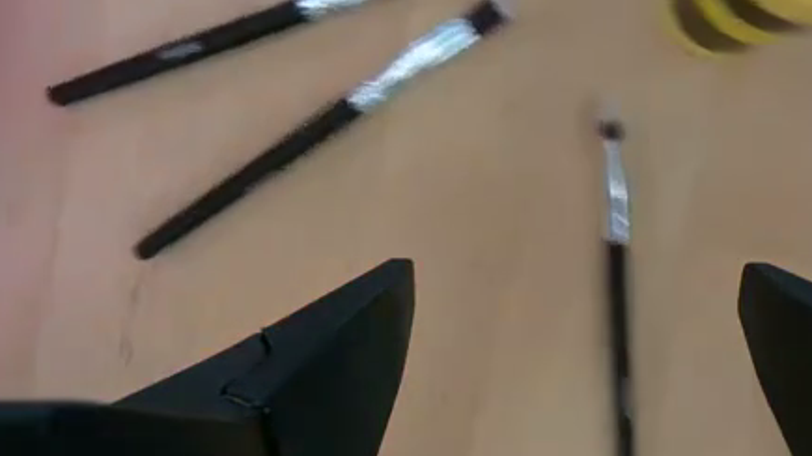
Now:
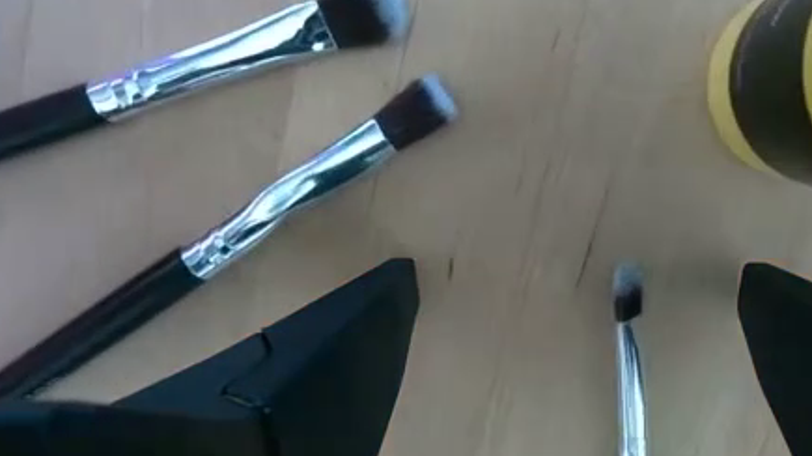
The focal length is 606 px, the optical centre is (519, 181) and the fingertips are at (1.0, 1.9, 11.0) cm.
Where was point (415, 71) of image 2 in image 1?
out of view
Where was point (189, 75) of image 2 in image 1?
out of view
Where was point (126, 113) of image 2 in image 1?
[317, 14]
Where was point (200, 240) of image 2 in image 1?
[358, 88]
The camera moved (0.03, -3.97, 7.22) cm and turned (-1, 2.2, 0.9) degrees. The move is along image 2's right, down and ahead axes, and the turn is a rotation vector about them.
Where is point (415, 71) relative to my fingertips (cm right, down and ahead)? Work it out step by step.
Match in image 1: out of view, so can't triangulate
Depth by eye: about 10.5 cm
Right of the camera = (x - centre x) * depth / focal length = (415 - 519) * 10.5 / 606 = -1.8 cm
Down from the camera = (y - centre y) * depth / focal length = (71 - 181) * 10.5 / 606 = -1.9 cm
Offset = (right, down, depth) - fingertips = (-1.8, -1.9, 10.5) - (1.0, 1.9, 11.0) = (-2.8, -3.8, -0.5) cm
Is that point where the fingertips would close? no
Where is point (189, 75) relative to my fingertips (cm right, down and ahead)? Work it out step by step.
Match in image 1: out of view, so can't triangulate
Depth by eye: about 10.1 cm
Right of the camera = (x - centre x) * depth / focal length = (189 - 519) * 10.1 / 606 = -5.5 cm
Down from the camera = (y - centre y) * depth / focal length = (75 - 181) * 10.1 / 606 = -1.8 cm
Offset = (right, down, depth) - fingertips = (-5.5, -1.8, 10.1) - (1.0, 1.9, 11.0) = (-6.5, -3.7, -0.9) cm
Is that point where the fingertips would close? no
